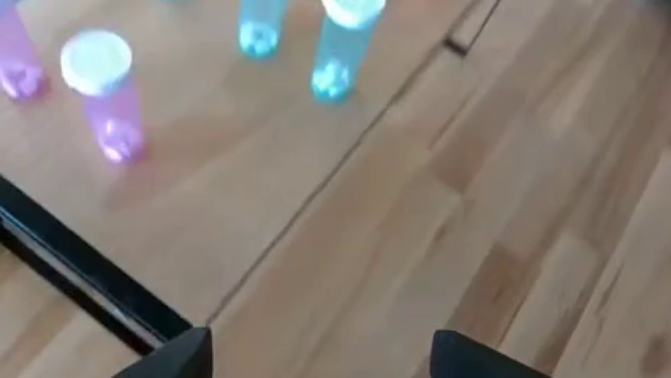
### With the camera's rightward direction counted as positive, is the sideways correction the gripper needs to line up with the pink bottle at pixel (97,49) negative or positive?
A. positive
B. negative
B.

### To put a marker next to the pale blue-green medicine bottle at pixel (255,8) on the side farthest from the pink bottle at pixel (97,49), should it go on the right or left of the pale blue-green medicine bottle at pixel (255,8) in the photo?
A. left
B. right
B.

